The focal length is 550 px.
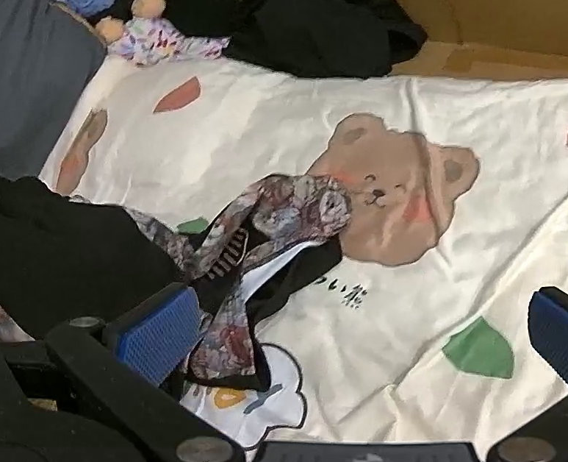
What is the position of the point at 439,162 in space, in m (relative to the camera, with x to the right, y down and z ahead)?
(0.171, -0.074, 0.581)

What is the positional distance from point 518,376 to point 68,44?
0.83 meters

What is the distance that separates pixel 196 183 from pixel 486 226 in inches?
15.50

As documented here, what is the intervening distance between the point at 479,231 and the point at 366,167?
0.17 meters

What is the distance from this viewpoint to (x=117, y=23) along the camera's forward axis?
0.95m

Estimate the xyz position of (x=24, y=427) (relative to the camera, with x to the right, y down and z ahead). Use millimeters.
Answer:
(-35, 26, 63)

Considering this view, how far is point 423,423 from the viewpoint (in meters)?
0.42

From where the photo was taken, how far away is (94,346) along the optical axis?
0.290 feet

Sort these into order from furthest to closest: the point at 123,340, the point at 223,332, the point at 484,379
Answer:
the point at 223,332 > the point at 484,379 > the point at 123,340

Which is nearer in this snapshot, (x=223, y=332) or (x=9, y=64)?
(x=223, y=332)

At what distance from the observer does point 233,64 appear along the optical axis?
0.84 m

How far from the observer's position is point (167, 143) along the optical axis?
774 mm

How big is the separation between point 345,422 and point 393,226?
0.21m

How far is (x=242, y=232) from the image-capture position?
0.58 m

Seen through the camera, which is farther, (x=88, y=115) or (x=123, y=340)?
(x=88, y=115)

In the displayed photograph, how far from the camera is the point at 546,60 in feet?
2.10

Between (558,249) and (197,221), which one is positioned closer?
(558,249)

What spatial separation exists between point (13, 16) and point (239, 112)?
42.7 centimetres

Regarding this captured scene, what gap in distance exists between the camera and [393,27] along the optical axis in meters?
0.75

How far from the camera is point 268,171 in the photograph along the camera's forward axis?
0.70 metres

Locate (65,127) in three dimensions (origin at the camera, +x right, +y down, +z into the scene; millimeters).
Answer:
(-376, -163, 864)

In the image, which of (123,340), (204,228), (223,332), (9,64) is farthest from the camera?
(9,64)

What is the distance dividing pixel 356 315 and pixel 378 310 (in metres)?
0.02
